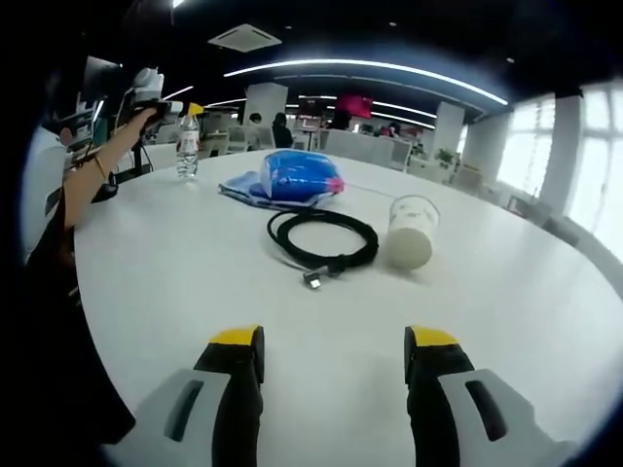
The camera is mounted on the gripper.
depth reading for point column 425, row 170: 2.75m
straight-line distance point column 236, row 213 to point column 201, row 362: 0.27m
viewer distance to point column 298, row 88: 3.79m
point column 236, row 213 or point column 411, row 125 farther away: Point column 411, row 125
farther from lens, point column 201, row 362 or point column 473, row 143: Point column 473, row 143
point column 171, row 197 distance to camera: 0.33m
